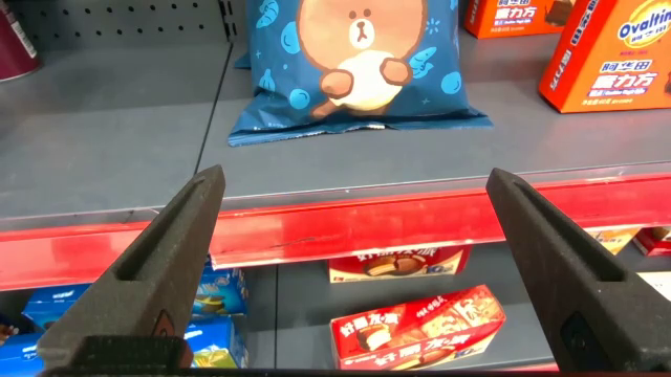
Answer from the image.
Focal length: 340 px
(1) Between the blue chips bag @ (x=356, y=63) and the surface at (x=100, y=51), what's closest to the camera?
a: the blue chips bag @ (x=356, y=63) b: the surface at (x=100, y=51)
Solution: a
(2) Between the surface at (x=260, y=356) and the surface at (x=160, y=153), what's closest to the camera?
a: the surface at (x=260, y=356) b: the surface at (x=160, y=153)
Solution: b
(3) Between the surface at (x=132, y=47) and the surface at (x=254, y=172), what's closest to the camera?
a: the surface at (x=254, y=172) b: the surface at (x=132, y=47)
Solution: a
(4) Between the surface at (x=132, y=127) and the surface at (x=491, y=158), what's closest to the camera?
a: the surface at (x=491, y=158) b: the surface at (x=132, y=127)
Solution: a
